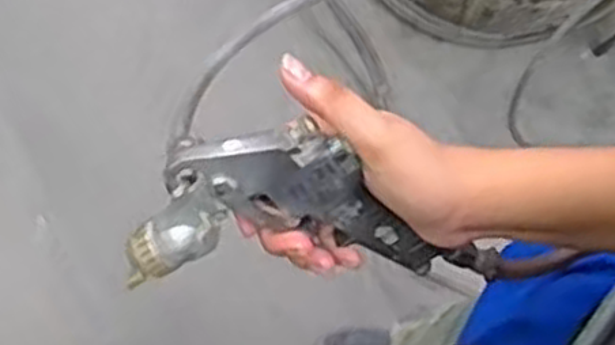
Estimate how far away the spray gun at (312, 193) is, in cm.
48.2
